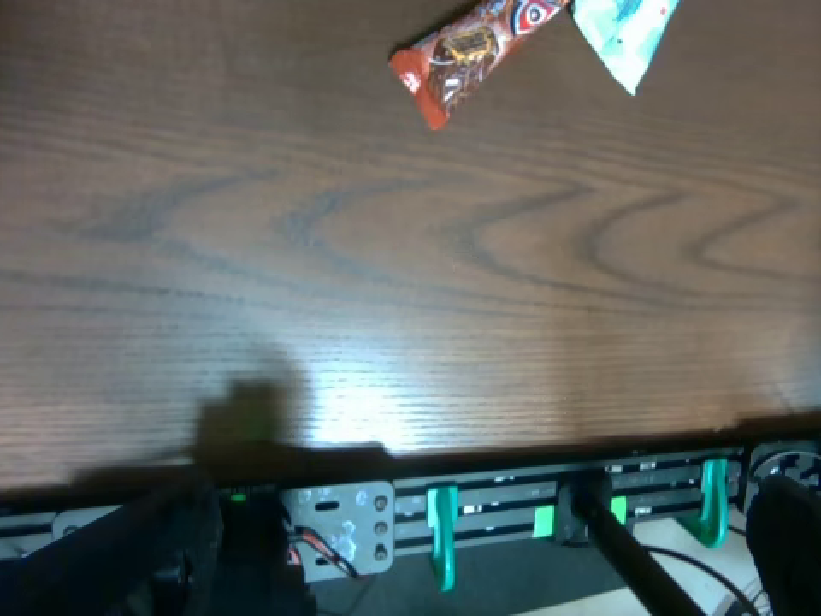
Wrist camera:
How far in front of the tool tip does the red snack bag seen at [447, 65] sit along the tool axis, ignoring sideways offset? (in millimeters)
311 mm
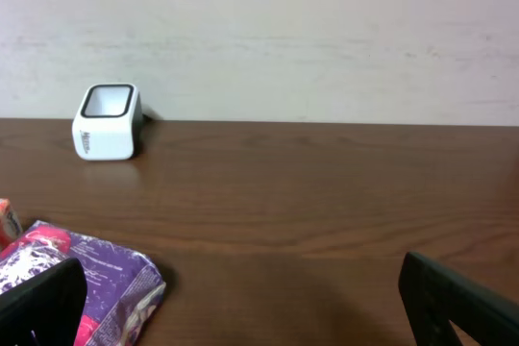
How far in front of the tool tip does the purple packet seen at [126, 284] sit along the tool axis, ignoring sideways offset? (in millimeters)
95 mm
